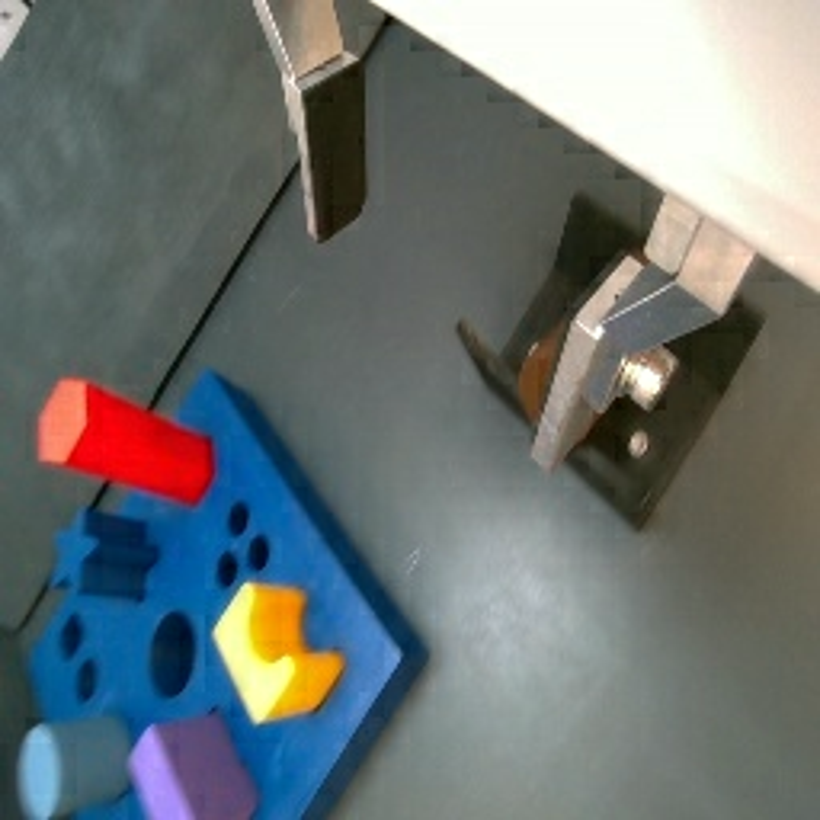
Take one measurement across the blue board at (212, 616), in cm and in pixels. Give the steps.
Physical span ≈ 21.6 cm
Edge pixels: (104, 520), (364, 753)
Span in the image = √((364 − 104)² + (753 − 520)²) = 349 px
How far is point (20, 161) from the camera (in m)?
0.407
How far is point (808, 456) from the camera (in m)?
0.270
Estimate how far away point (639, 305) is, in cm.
9.8
